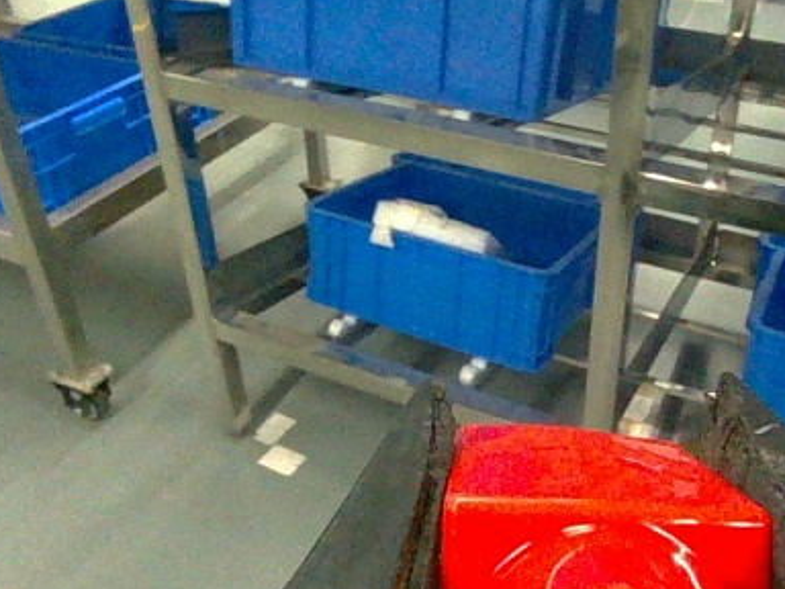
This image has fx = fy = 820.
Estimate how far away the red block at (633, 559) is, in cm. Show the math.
Real size ≈ 2.8 cm
Opposite edges: (442, 559), (771, 559)
Apparent size = 771 - 442 = 329 px
Depth = focal length * real size / apparent size = 820 * 2.8 / 329 = 7.0 cm
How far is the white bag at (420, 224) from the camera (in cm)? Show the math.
Real size ≈ 17.3 cm
Opposite edges: (373, 220), (489, 232)
Apparent size = sqrt((489 - 373)^2 + (232 - 220)^2) = 117 px
Depth = focal length * real size / apparent size = 820 * 17.3 / 117 = 121.2 cm
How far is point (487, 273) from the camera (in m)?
1.170
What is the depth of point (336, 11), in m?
1.004
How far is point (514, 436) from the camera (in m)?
0.084
